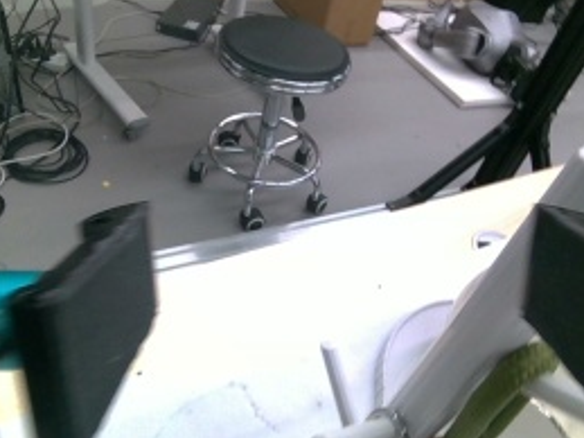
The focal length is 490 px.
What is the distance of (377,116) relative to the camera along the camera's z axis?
1933mm

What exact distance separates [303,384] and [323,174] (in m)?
1.29

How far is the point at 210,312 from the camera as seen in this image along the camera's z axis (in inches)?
15.00

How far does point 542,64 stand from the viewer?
127.3cm

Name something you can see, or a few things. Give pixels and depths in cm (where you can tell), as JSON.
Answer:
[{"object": "white cylinder handle", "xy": [483, 314], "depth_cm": 13.2}, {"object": "green cord", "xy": [494, 400]}]

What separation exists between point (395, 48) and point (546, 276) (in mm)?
2525

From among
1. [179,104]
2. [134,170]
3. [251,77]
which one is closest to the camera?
[251,77]

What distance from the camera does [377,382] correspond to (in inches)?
13.50

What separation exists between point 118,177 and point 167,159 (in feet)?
0.53

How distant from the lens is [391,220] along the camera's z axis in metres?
0.50

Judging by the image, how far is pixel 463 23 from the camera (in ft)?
7.43

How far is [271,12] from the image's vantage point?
240.8 cm

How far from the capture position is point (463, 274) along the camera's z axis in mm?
463

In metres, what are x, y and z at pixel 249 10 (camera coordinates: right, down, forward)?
(-0.209, -1.021, 2.366)

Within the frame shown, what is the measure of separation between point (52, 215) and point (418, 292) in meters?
1.05

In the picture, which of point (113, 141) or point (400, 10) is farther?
point (400, 10)

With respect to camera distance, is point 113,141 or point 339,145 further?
point 339,145

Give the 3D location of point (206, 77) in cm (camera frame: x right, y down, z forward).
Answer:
(-32.0, -52.9, 182.0)
